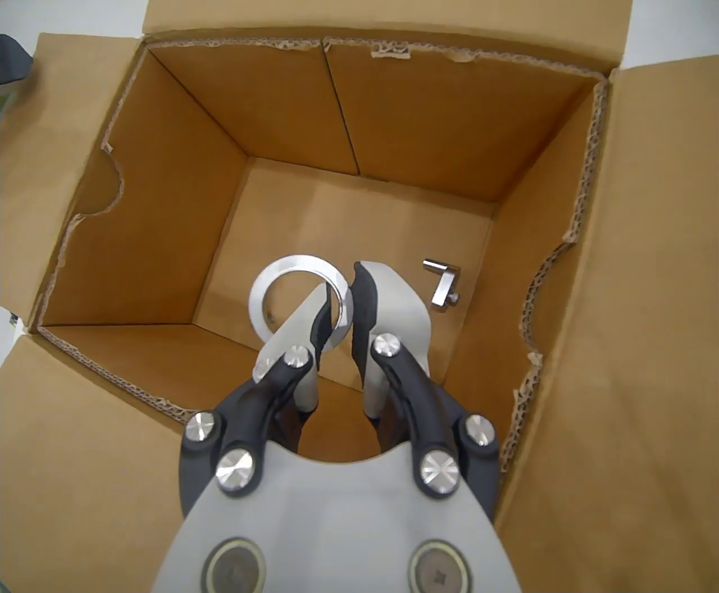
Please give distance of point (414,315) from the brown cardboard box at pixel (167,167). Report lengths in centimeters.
Around 25.6 centimeters, point to point.
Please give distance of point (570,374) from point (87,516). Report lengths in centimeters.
Around 24.1 centimeters, point to point.
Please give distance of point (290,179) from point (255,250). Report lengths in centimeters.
Around 9.1 centimeters, point to point.
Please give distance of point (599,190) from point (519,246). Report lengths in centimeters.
Around 6.7 centimeters, point to point.
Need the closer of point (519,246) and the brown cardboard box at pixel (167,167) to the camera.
Looks like point (519,246).
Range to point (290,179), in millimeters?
308 millimeters, roughly.
